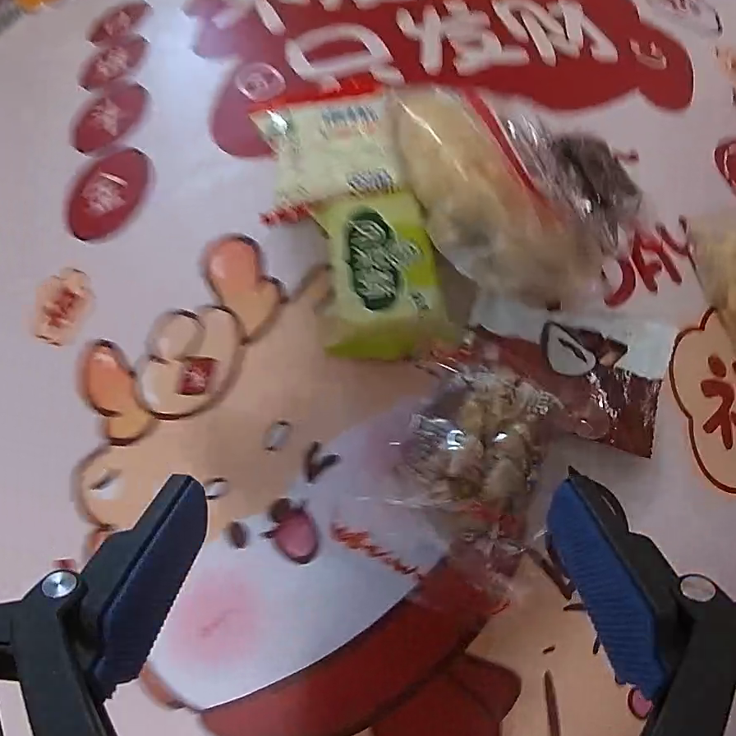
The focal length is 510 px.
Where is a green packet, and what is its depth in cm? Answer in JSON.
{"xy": [387, 301], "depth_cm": 18.1}
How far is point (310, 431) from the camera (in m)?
0.183
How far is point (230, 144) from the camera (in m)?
0.237
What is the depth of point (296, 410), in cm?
18.6
